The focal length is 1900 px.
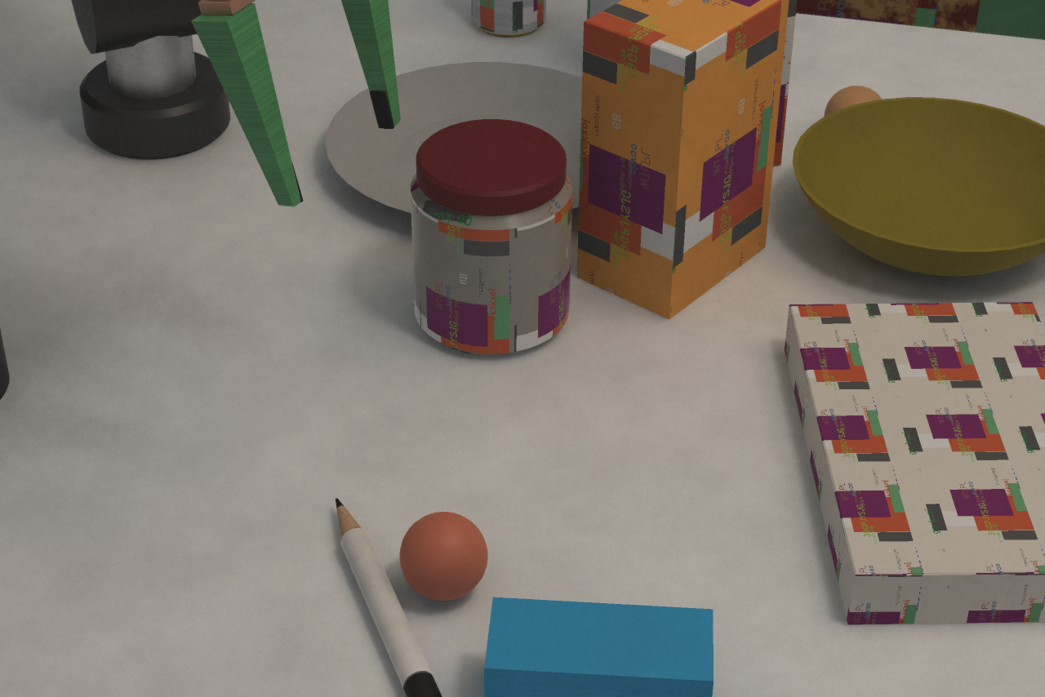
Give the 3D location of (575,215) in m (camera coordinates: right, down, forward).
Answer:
(0.032, -0.081, 1.154)

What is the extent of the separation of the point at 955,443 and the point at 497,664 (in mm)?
272

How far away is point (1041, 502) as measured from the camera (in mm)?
892

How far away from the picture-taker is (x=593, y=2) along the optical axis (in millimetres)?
1266

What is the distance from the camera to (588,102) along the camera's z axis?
3.372 feet

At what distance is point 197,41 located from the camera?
1.337 meters

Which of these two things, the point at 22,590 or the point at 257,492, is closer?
the point at 22,590

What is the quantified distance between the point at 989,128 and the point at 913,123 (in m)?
0.045

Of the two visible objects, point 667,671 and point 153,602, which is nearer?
point 667,671

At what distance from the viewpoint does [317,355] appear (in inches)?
40.81

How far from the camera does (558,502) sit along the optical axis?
0.939 m

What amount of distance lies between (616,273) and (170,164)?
311 mm

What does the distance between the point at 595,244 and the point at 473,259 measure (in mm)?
106

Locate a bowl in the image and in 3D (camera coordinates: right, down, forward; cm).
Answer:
[929, 183], at (25.1, -10.2, 117.4)

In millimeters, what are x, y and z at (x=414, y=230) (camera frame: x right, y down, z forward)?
(-58, -63, 1017)

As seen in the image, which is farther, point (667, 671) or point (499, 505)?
point (499, 505)

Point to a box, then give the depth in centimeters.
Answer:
(677, 144), 100.0 centimeters

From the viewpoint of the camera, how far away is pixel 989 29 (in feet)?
11.062

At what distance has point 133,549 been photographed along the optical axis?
2.983 ft
